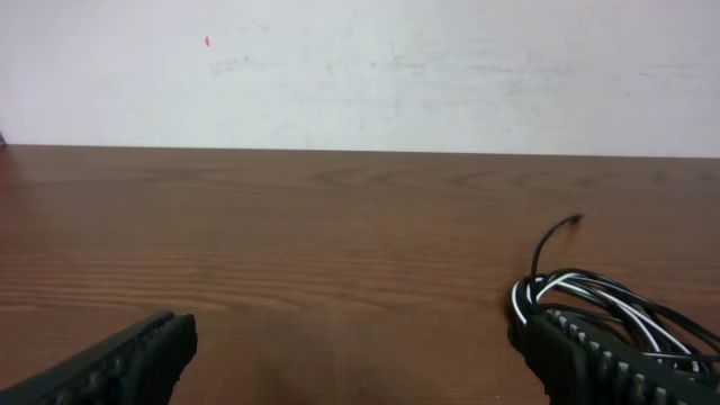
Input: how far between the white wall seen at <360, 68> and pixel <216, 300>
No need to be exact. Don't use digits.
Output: three hundred ninety millimetres
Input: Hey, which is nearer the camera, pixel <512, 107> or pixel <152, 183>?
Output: pixel <152, 183>
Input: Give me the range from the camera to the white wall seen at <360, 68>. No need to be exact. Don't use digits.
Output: five hundred fifty-one millimetres
